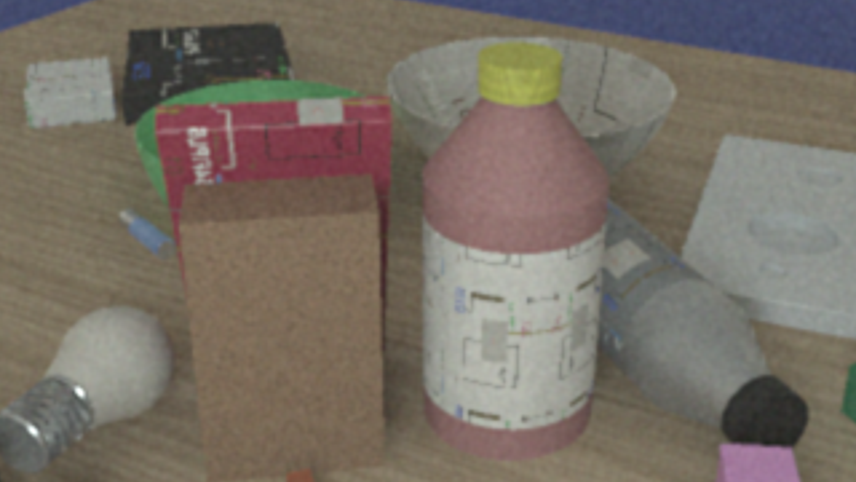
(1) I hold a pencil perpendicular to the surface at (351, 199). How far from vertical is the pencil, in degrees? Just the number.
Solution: 1
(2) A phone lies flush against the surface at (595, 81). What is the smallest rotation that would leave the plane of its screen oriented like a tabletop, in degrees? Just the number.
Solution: 61
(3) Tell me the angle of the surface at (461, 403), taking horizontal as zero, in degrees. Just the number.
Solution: 90
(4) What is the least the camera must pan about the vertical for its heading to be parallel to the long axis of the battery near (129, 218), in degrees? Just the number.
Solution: 39
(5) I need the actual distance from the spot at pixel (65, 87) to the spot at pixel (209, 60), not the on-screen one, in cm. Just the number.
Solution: 9.7
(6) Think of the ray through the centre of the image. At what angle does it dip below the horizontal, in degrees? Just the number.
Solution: 29
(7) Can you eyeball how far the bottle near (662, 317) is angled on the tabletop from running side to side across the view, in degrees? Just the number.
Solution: 68
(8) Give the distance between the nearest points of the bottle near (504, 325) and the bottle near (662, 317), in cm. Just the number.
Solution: 0.8
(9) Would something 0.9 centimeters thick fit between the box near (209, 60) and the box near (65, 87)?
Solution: No.
